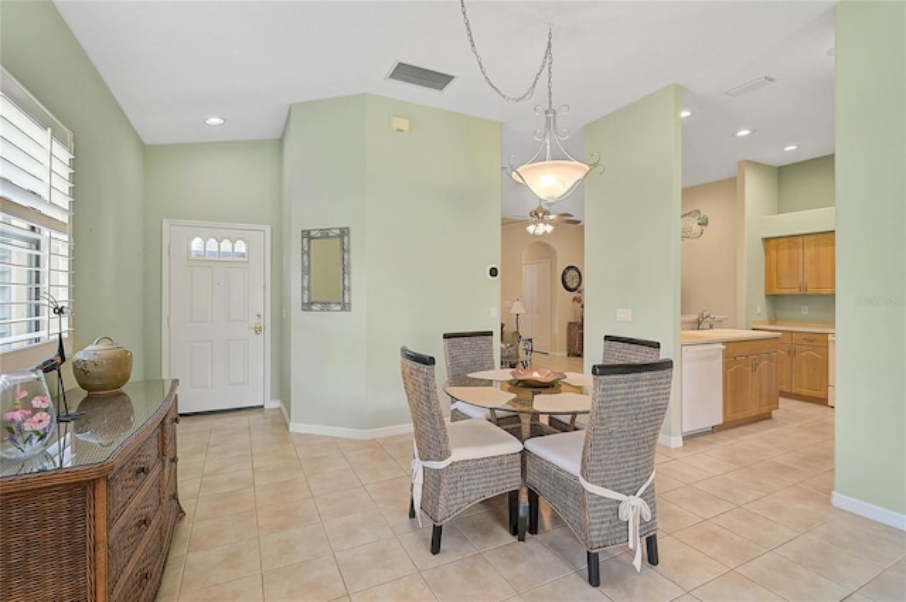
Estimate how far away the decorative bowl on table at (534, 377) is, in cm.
267.2
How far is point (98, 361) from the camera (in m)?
2.06
